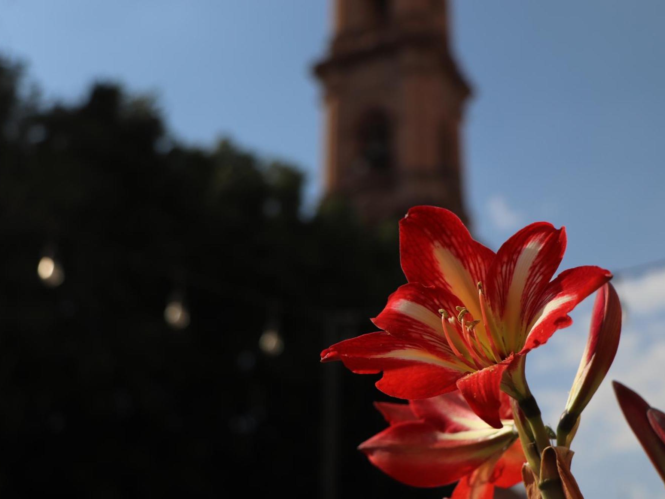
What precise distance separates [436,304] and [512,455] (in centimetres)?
12

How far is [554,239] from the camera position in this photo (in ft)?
1.48

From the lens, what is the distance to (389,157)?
26.6m

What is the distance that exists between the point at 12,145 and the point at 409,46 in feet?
51.5

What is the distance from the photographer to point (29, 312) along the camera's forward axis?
11.8 m

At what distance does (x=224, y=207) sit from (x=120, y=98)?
9.60 feet

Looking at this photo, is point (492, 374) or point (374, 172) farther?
point (374, 172)

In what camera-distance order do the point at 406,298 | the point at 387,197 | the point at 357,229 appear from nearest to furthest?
1. the point at 406,298
2. the point at 357,229
3. the point at 387,197

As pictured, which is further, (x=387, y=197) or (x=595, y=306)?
(x=387, y=197)

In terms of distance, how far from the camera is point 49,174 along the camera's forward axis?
13.5 metres

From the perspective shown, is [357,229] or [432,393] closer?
[432,393]

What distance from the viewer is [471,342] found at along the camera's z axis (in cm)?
46

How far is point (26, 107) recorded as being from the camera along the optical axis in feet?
48.0

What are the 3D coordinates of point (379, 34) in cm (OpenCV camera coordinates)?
(160, -735, 2757)

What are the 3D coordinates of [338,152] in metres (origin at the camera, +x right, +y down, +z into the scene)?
(0.19, -3.18, 26.63)

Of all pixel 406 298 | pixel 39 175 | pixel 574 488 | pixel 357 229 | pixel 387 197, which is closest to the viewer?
pixel 574 488

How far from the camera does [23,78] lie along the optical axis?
1489 cm

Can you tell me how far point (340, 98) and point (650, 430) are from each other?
27283 millimetres

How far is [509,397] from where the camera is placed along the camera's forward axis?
52 centimetres

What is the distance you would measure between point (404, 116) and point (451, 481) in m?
26.1

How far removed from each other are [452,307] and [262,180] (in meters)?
17.1

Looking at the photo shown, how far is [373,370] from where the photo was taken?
0.46m

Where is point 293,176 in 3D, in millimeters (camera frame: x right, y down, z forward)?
(-886, -1647, 18214)
